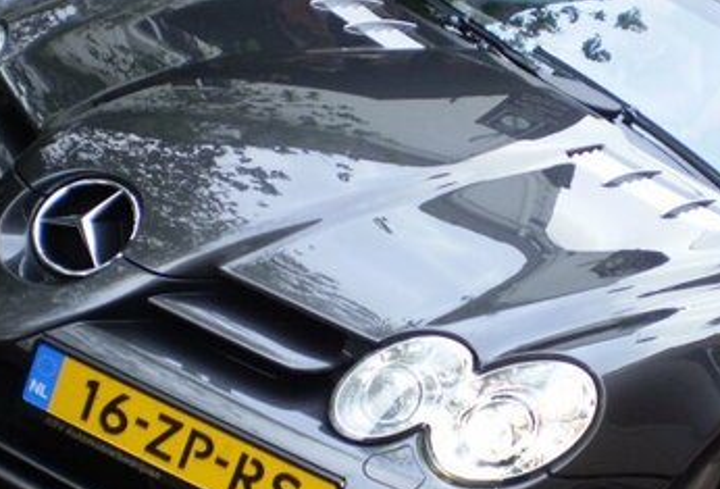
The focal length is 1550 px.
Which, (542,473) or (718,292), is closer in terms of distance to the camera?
(542,473)

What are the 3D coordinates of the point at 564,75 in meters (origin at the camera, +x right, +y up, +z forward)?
(0.56, 0.46, 4.20)

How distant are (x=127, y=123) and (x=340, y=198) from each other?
0.51 metres

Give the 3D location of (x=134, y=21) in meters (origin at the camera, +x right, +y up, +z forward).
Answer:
(-0.55, 0.54, 3.81)

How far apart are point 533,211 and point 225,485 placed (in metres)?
0.97

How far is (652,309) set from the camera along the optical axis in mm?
3134

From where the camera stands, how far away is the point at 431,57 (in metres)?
4.02

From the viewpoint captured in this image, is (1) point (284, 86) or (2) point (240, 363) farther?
(1) point (284, 86)

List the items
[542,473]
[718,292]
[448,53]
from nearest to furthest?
1. [542,473]
2. [718,292]
3. [448,53]

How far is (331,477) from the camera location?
2.72m

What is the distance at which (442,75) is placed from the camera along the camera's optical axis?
3.90 metres

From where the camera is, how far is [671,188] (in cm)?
378

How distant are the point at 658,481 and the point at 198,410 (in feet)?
2.91

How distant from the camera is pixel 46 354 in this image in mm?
2901

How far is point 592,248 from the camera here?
3.29m

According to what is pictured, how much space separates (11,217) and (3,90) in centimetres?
45

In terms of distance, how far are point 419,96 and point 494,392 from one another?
112cm

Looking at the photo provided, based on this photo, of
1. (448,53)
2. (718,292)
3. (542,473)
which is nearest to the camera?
(542,473)

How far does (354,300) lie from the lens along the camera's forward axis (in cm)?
290

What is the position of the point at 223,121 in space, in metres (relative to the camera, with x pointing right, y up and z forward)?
(-0.29, 0.27, 3.37)

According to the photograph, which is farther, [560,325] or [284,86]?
[284,86]

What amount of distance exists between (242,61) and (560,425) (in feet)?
4.36

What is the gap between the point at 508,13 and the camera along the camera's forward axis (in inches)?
178
